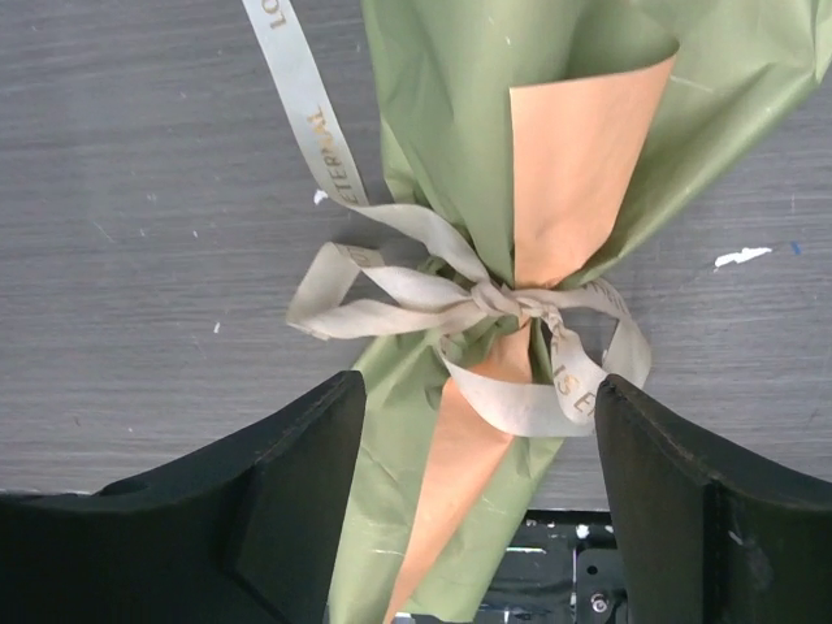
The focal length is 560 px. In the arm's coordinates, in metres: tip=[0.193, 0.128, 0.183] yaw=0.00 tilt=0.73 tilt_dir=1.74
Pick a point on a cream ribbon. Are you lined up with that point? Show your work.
Cream ribbon: pixel (489, 306)
Going straight down, the gripper lands at: (516, 321)
Error right in the picture ≈ -0.010 m
Error up in the picture ≈ 0.009 m
Picture right, in the arm's axes = (cos(yaw), sin(yaw)) = (cos(0.00), sin(0.00)) = (1.000, 0.000)
Picture up, in the arm's axes = (-sin(yaw), cos(yaw)) = (0.000, 1.000)
Move = error right · picture right + error up · picture up = -0.010 · (1.000, 0.000) + 0.009 · (0.000, 1.000) = (-0.010, 0.009) m
Goal = tip + move = (0.193, 0.128) + (-0.010, 0.009) = (0.183, 0.137) m
Distance to move = √((-0.010)² + 0.009²) = 0.013 m
Lined up (within 0.02 m)? 0.013 < 0.02, so yes
